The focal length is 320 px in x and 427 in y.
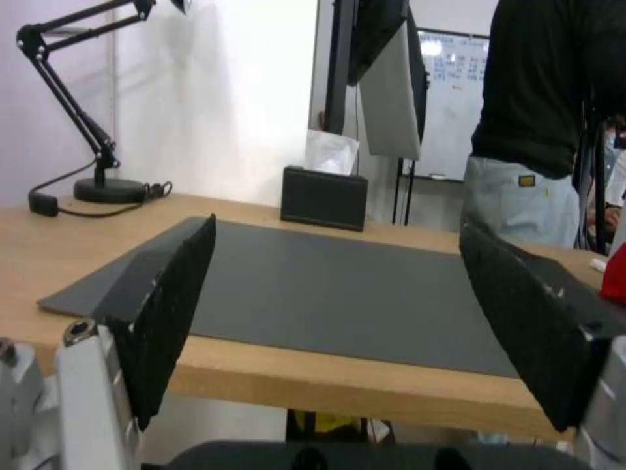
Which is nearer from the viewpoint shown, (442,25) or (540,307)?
(540,307)

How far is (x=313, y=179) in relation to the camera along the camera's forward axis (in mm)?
712

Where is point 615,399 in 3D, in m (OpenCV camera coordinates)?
(0.067, 0.027, 0.069)

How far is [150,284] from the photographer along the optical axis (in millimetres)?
84

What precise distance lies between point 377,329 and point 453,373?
7.5 cm

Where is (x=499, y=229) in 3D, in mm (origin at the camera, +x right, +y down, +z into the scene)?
(704, -23, 1173)

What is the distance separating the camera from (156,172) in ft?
2.831

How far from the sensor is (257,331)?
27.7cm

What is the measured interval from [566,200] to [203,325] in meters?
1.322

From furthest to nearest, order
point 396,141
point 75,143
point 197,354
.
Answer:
point 396,141 > point 75,143 > point 197,354

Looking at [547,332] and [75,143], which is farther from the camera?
[75,143]

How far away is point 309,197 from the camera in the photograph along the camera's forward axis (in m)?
0.723

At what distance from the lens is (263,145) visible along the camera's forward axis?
869 millimetres

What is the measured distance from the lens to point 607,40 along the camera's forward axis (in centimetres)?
94.0

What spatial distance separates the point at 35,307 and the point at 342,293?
11.47 inches

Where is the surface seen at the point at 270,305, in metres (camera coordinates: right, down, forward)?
(-0.041, 0.052, 0.323)

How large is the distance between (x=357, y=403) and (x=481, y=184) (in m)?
1.228

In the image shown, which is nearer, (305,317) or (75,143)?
(305,317)

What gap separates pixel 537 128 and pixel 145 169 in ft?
4.188

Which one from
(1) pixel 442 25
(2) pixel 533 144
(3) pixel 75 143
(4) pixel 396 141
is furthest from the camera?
(1) pixel 442 25

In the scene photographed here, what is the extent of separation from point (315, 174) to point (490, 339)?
0.456m

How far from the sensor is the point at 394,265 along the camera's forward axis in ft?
1.688

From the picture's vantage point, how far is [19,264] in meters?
0.316
